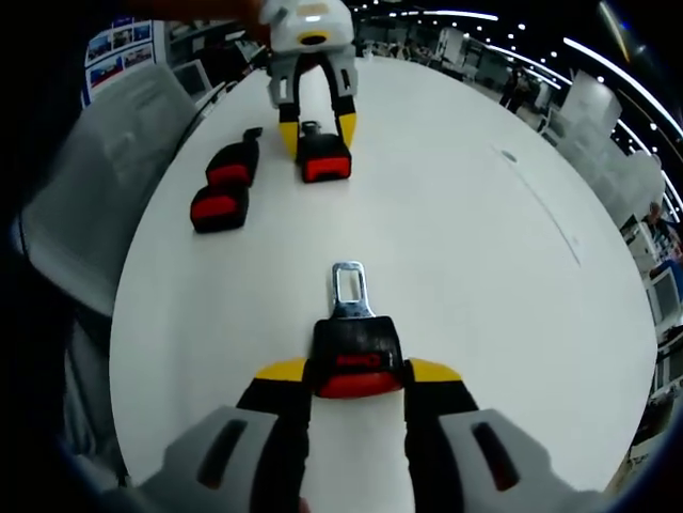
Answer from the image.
Prompt: Is the surface at [382, 344] at less than 21cm from the camera? (Y/N)
Response: Y

Prompt: Is the surface at [446, 128] set back farther from the camera than the surface at [329, 231]? (Y/N)
Response: Y

Prompt: how far away is the surface at [234, 237] from the camera in this shot
Response: 17.7cm

Prompt: Estimate the camera's range to the surface at [394, 312].
Response: 15.5cm

Prompt: Tell me the distance from the viewpoint to the surface at [377, 370].
Response: 10.4cm

